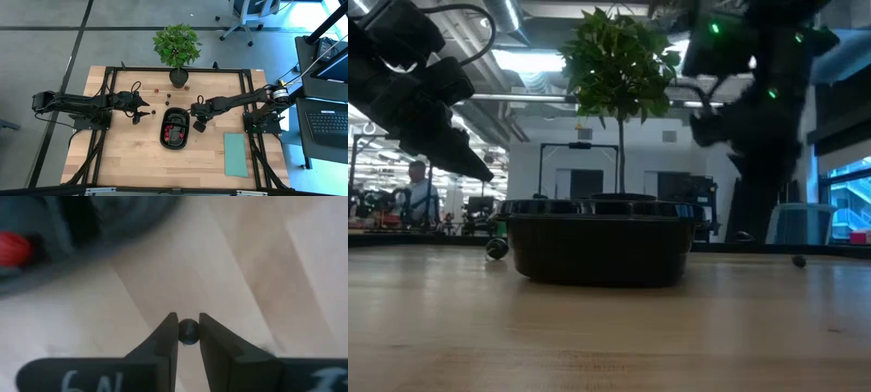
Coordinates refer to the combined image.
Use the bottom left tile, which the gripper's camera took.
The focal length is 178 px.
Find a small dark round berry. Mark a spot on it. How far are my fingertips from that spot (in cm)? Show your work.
Where the fingertips would meet: at (191, 324), depth ≈ 10.9 cm
Small dark round berry: at (188, 338), depth ≈ 9.8 cm
Ahead = object depth − fingertip depth = 9.8 − 10.9 = -1.1 cm
Right of the fingertips ≈ -0.2 cm
Down from the fingertips ≈ 0.6 cm
Straight-line distance = √(ahead² + right² + down²) = √((-1.1)² + (-0.2)² + 0.6²) = 1.3 cm
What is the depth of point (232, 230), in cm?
14.4
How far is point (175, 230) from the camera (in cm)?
14.4
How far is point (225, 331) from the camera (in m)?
0.08
